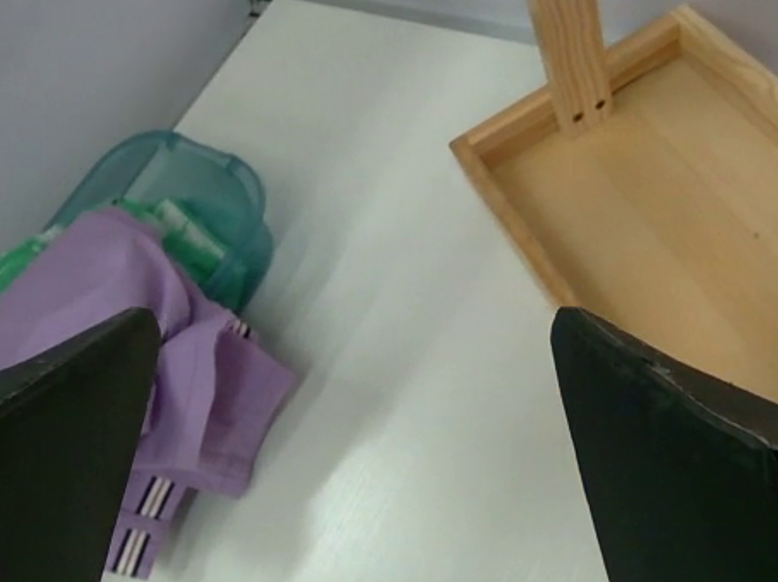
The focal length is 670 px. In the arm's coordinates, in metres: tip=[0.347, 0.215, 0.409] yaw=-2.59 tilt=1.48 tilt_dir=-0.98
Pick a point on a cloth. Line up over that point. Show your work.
Cloth: pixel (220, 387)
Where the gripper would land: (569, 564)
Offset right in the image ~ -0.237 m
Offset up in the image ~ 0.127 m
Image right, in the arm's axes = (cos(yaw), sin(yaw)) = (cos(-2.59), sin(-2.59)) = (-0.852, -0.524)
Image up, in the arm's axes = (-sin(yaw), cos(yaw)) = (0.524, -0.852)
Move = offset right * image right + offset up * image up = -0.237 * (-0.852, -0.524) + 0.127 * (0.524, -0.852) = (0.268, 0.016) m
Goal = tip + move = (0.347, 0.215) + (0.268, 0.016) = (0.615, 0.231) m
Length of the move = sqrt(0.268**2 + 0.016**2) = 0.268 m
Lined up already (within 0.02 m)? 0.268 >= 0.02, so no
